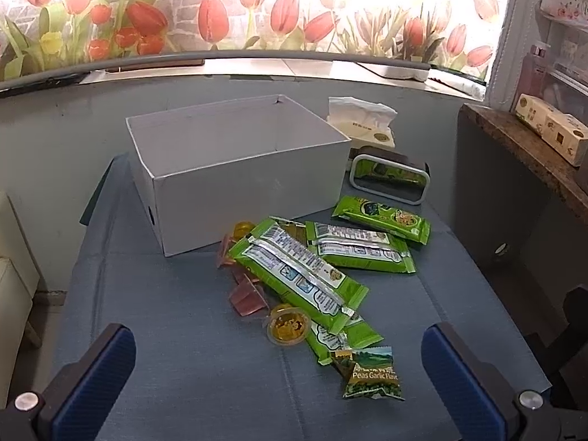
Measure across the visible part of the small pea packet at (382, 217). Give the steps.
True span ≈ 15.2 cm
Endpoints: (338, 203), (429, 232)
Span in pixels = sqrt((429 - 338)^2 + (232 - 203)^2) = 96 px
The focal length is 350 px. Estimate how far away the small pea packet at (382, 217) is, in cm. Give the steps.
Depth = focal length * true span / span in pixels = 350 * 15.2 / 96 = 55.4 cm
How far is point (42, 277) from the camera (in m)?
0.925
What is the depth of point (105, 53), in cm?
56.1
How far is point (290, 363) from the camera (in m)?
0.339
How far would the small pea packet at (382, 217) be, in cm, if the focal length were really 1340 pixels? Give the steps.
Depth = focal length * true span / span in pixels = 1340 * 15.2 / 96 = 212.2 cm
